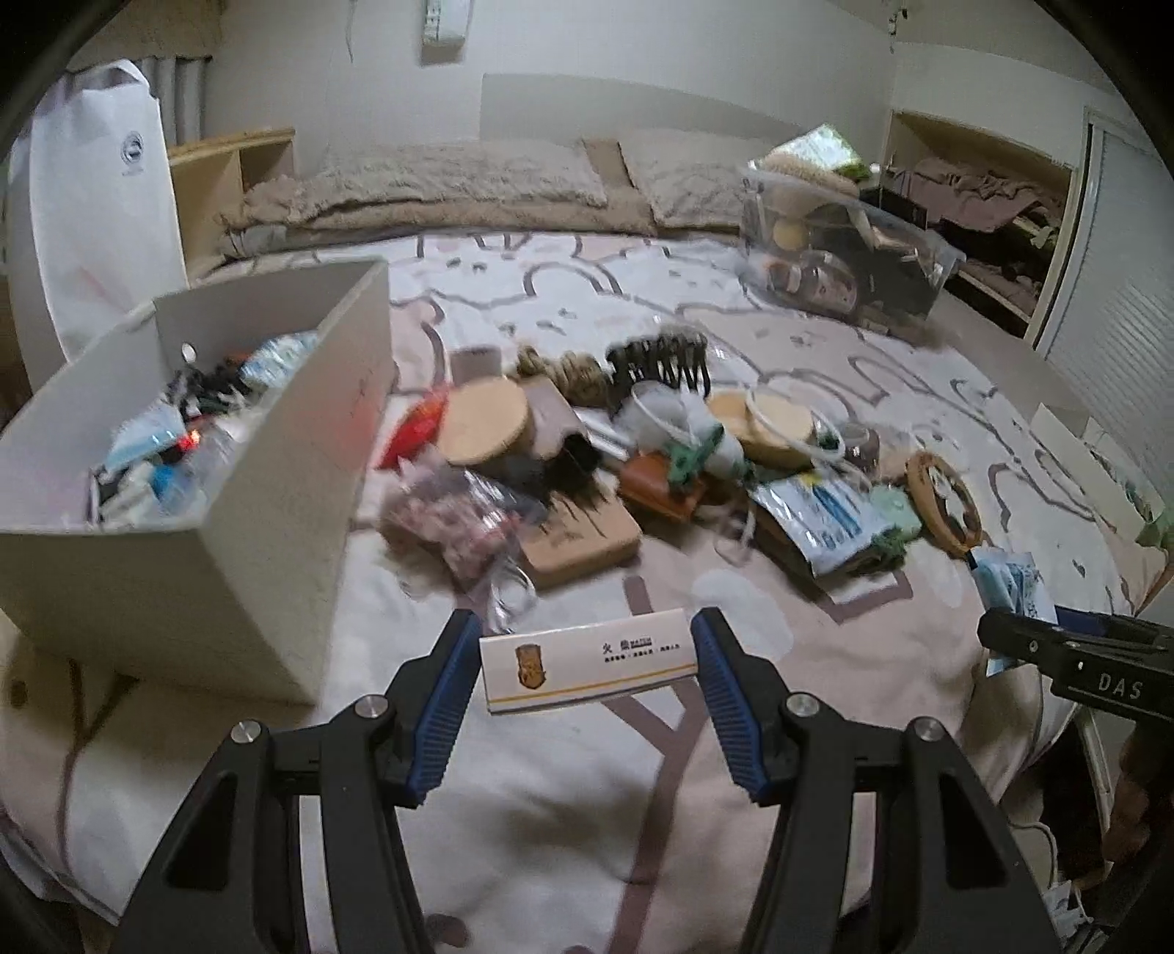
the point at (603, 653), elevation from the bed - 0.08 metres.
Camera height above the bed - 0.18 metres.
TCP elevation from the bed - 0.07 metres.
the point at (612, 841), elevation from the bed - 0.00 metres.
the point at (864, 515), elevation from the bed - 0.02 metres.
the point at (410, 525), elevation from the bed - 0.02 metres.
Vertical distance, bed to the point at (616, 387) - 0.02 metres.
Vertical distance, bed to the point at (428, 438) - 0.02 metres.
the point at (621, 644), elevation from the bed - 0.08 metres.
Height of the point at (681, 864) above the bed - 0.00 metres.
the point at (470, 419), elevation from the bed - 0.03 metres.
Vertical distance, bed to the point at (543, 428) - 0.02 metres.
